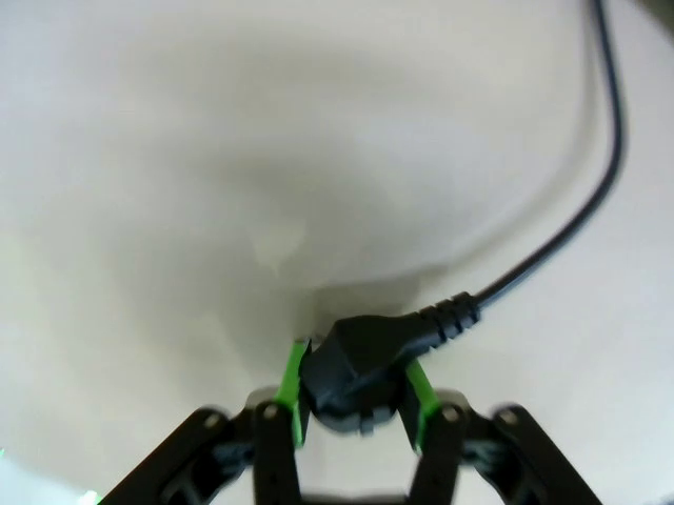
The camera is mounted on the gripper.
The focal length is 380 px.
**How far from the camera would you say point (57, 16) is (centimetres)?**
9.3

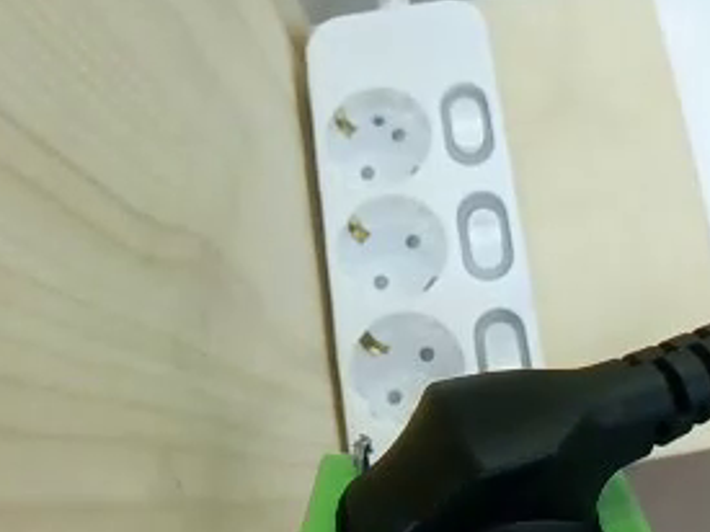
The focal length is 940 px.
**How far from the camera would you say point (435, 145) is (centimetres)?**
32.6

